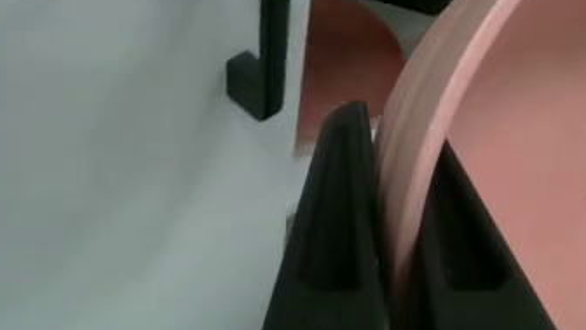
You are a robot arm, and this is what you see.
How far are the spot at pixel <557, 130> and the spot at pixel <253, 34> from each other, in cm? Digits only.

11.0

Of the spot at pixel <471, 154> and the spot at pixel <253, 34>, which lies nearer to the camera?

spot at pixel <471, 154>

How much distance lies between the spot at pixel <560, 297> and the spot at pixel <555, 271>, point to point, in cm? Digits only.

0.8

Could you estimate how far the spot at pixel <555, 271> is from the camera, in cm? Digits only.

17.3

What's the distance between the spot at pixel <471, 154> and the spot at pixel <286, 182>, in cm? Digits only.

16.1

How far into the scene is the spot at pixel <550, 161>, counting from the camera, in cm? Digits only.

16.6

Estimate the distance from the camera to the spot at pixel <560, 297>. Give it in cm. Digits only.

17.3

